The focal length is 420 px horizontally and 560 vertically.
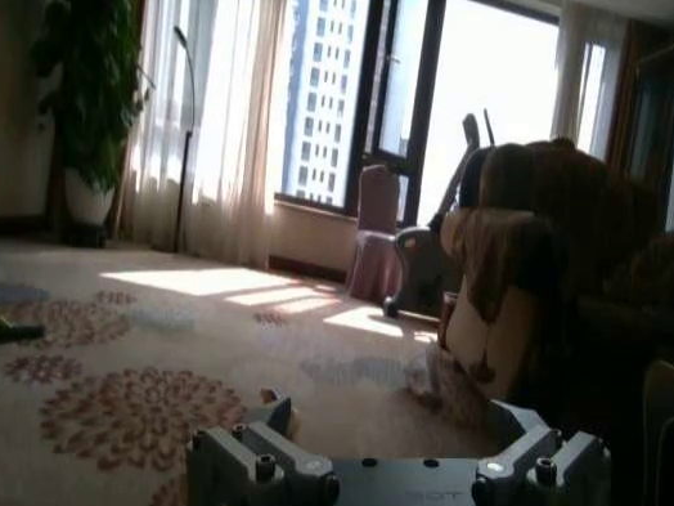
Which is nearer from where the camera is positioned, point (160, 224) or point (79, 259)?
point (79, 259)

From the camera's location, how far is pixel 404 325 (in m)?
2.912

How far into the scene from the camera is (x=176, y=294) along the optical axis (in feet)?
8.212

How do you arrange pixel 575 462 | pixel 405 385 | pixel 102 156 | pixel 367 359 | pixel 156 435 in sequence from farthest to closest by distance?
1. pixel 102 156
2. pixel 367 359
3. pixel 405 385
4. pixel 156 435
5. pixel 575 462

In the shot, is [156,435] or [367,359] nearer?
[156,435]

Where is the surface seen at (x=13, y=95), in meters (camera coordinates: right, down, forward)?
(-2.179, -0.791, 3.034)

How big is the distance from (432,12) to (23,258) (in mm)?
3538

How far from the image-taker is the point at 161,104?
380.3 cm

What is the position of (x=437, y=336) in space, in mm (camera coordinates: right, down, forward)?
(636, 395, 2584)

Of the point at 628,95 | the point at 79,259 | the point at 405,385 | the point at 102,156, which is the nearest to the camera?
the point at 405,385

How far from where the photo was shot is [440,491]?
123 mm

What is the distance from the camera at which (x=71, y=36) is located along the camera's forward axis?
119.05 inches

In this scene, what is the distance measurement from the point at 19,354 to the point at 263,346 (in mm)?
881

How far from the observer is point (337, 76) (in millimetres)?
4062

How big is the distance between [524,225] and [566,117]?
305.0 cm

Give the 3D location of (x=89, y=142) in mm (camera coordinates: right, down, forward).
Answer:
(-1698, -568, 3038)

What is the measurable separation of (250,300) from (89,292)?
861 millimetres

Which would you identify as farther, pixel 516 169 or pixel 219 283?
pixel 219 283

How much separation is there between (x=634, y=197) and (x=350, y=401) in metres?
1.679

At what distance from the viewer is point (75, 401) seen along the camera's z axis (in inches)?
49.93

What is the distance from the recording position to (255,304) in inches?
103.93

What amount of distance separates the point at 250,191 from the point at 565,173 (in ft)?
8.724

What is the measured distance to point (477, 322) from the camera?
190.7 cm
